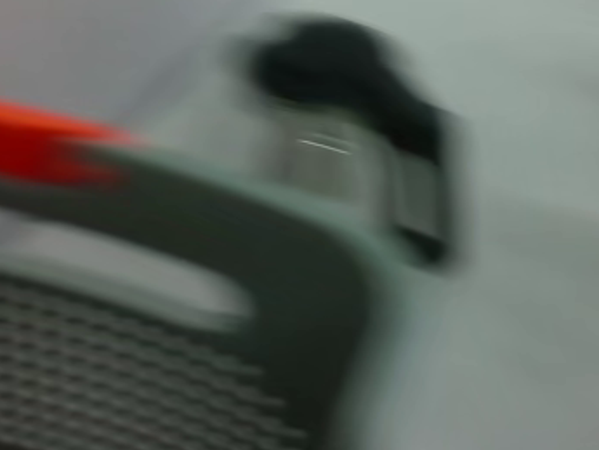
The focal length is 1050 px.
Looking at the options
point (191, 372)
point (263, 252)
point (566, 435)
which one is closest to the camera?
point (263, 252)

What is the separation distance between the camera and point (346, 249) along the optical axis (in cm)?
29.7

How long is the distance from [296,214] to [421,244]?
0.790 feet

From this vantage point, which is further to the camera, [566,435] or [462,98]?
[462,98]

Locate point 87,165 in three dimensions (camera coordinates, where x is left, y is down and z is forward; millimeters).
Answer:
(66, -18, 331)

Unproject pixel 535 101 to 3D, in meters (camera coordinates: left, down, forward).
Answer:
(-0.156, -0.082, 0.692)

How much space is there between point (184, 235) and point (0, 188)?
6.6 cm

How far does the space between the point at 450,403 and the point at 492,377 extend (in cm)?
2.8

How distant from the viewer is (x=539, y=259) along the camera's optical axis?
1.888ft

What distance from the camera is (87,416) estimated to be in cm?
40.5

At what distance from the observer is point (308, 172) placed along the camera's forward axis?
55.4 cm

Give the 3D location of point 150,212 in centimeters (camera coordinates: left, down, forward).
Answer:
(4.7, -0.4, 33.2)

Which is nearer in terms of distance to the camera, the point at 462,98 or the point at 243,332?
the point at 243,332

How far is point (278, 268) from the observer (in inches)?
12.62

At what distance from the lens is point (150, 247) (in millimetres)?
341

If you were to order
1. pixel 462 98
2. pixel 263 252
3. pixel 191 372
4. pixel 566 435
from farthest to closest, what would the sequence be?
pixel 462 98 → pixel 566 435 → pixel 191 372 → pixel 263 252

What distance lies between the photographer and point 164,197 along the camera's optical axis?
32.6 centimetres

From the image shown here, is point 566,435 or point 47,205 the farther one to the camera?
point 566,435

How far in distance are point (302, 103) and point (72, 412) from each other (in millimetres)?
183

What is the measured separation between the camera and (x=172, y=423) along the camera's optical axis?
391mm

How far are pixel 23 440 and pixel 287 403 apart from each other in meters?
0.13

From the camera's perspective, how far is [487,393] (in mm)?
505

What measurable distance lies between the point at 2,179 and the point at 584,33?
0.53m
